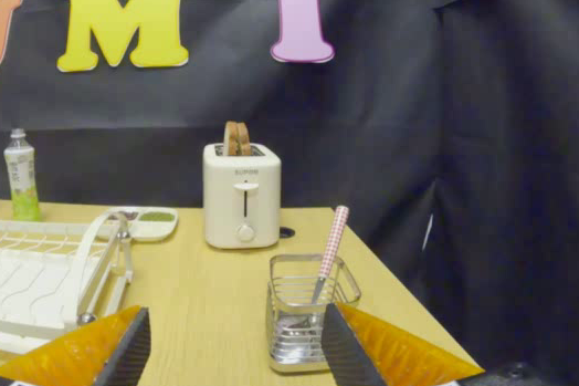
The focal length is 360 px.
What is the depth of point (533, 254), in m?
0.530
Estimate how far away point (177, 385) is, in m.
0.263
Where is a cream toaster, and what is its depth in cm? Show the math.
Position in the image: (239, 178)
Edge pixels: (203, 196), (280, 196)
Apparent size = 280 - 203 = 77 px
Physical size ~ 12.5 cm
Distance from the camera = focal length * physical size / apparent size = 360 * 12.5 / 77 = 58.4 cm
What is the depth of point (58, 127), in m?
0.851
